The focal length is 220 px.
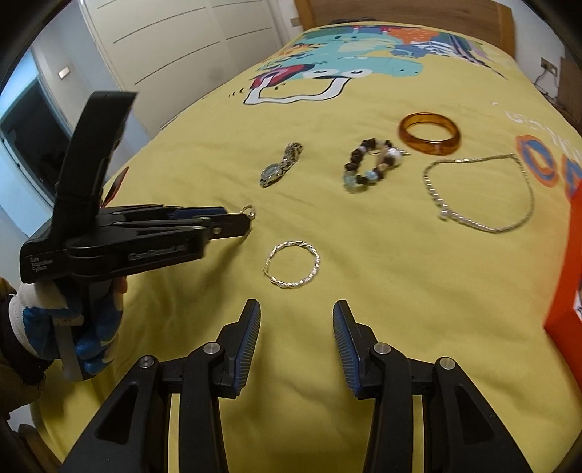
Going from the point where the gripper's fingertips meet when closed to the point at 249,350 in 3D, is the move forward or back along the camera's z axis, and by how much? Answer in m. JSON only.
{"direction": "back", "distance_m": 0.042}

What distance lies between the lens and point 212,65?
938 millimetres

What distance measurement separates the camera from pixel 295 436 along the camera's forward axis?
0.325 feet

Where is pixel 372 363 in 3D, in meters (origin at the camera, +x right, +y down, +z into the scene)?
(0.028, 0.043, 0.072)

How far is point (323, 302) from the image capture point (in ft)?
0.462

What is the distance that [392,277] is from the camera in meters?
0.135

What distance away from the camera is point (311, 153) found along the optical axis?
8.89 inches

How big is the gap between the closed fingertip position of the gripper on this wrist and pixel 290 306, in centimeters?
1.8

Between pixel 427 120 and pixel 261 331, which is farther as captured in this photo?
pixel 427 120

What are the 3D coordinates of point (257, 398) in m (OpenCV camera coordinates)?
(-0.025, 0.096, 0.118)

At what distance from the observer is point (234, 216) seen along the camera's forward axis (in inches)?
6.83

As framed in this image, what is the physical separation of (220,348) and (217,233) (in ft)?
0.334

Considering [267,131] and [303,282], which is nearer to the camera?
[303,282]

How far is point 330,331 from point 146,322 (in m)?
0.178

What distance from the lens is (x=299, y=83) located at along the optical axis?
377mm

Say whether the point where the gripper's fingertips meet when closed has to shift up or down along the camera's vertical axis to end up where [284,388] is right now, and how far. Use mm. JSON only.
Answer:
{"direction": "down", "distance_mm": 49}

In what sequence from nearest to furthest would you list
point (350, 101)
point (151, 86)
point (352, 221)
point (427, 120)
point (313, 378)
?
point (313, 378)
point (352, 221)
point (427, 120)
point (350, 101)
point (151, 86)

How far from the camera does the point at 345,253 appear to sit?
155 millimetres

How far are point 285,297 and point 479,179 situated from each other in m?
0.202

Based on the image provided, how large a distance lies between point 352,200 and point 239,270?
0.355 feet

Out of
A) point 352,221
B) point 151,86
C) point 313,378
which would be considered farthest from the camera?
point 151,86

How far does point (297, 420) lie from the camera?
0.344ft

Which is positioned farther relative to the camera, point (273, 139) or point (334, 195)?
point (273, 139)

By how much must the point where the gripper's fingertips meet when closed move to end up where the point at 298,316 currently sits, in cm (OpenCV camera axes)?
(0.0, 0.8, 1.2)

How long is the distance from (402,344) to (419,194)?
0.385 ft

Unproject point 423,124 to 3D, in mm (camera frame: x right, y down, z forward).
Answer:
(152, -148, 206)

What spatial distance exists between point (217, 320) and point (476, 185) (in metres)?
0.248
